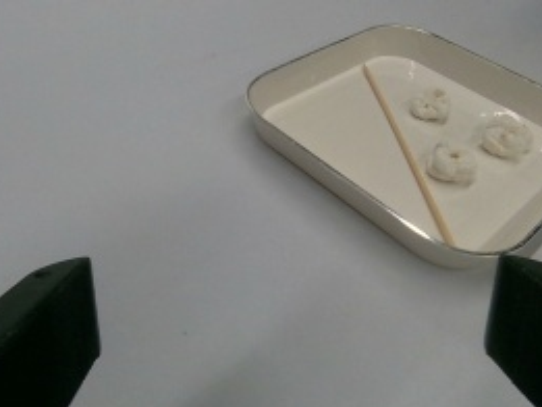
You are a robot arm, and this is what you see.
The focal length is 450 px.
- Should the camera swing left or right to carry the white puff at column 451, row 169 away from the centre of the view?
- left
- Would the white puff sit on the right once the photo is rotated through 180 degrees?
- no
